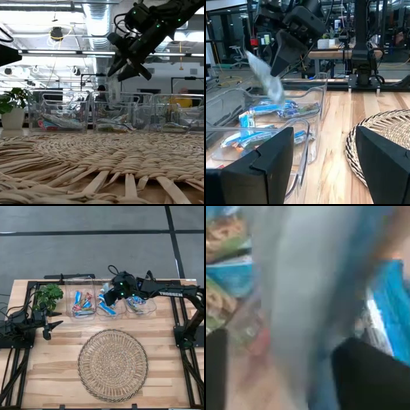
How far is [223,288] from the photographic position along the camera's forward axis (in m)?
0.28

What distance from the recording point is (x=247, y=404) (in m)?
0.28

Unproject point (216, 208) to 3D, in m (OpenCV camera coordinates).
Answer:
(-0.075, -0.080, 0.296)

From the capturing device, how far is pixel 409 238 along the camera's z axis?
0.28m

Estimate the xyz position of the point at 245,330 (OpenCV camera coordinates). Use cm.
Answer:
(-4.7, 1.7, 27.9)

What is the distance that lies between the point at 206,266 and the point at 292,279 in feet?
0.64

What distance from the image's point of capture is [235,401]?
28.1 centimetres

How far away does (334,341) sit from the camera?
0.354ft

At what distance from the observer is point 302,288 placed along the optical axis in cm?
10.2

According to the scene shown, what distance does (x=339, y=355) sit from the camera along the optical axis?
100mm

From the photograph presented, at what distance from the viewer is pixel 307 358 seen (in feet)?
0.36

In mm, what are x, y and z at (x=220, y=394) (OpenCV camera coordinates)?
(-21, 20, 89)

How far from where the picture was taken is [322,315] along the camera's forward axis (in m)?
0.10
